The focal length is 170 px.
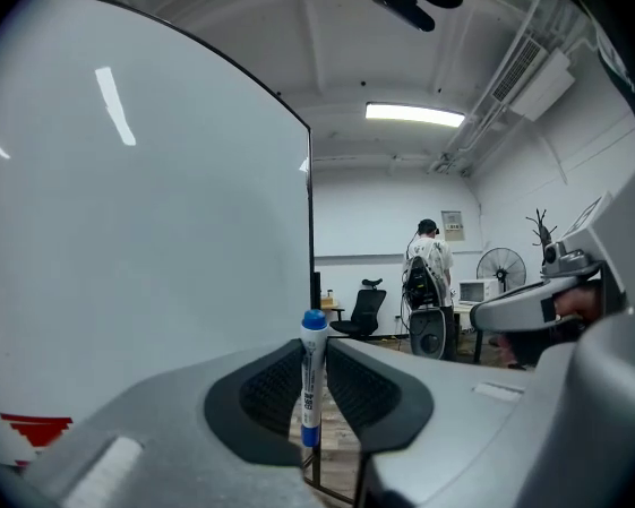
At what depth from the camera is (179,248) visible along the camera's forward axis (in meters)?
0.230

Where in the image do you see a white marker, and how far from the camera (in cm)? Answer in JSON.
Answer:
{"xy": [311, 380], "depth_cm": 11.4}

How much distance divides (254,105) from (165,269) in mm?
469

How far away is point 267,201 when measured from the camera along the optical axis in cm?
40.3

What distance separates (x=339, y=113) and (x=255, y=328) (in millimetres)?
2581

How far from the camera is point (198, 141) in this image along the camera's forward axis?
0.832ft

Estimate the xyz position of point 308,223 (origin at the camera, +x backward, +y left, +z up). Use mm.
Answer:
(-545, 29, 99)

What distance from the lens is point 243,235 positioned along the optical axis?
0.341m

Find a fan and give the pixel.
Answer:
[499, 269]

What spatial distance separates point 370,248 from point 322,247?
0.819 metres

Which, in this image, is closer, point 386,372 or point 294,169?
point 386,372

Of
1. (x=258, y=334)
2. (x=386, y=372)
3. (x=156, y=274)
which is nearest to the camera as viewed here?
(x=386, y=372)

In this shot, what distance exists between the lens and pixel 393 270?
2.714m

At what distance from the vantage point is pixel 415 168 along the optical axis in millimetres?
2813

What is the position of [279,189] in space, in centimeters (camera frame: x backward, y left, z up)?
(-44.0, 10.3, 17.5)

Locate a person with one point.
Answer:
[427,269]

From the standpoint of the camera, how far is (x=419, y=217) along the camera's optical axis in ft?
8.981

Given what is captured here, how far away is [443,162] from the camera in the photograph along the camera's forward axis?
7.893 ft

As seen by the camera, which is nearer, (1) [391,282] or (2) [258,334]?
(2) [258,334]

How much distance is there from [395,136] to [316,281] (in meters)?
3.005
